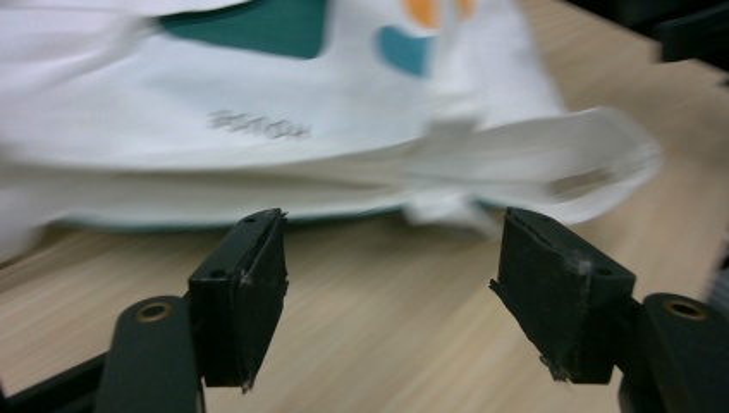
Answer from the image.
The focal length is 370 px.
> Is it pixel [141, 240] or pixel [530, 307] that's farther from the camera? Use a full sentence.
Given pixel [141, 240] and pixel [530, 307], the farther one from the lens is pixel [141, 240].
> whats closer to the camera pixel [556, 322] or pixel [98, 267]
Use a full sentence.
Comparing pixel [556, 322] and pixel [98, 267], the smaller distance from the camera belongs to pixel [556, 322].
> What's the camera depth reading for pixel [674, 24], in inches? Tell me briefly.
The scene depth at pixel [674, 24] is 8.3 inches.
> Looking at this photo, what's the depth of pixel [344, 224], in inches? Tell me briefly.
The depth of pixel [344, 224] is 7.8 inches.
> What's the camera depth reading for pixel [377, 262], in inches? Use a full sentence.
From the viewpoint of this photo, pixel [377, 262] is 7.3 inches away.
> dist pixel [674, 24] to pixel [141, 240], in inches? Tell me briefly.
Pixel [674, 24] and pixel [141, 240] are 12.2 inches apart.
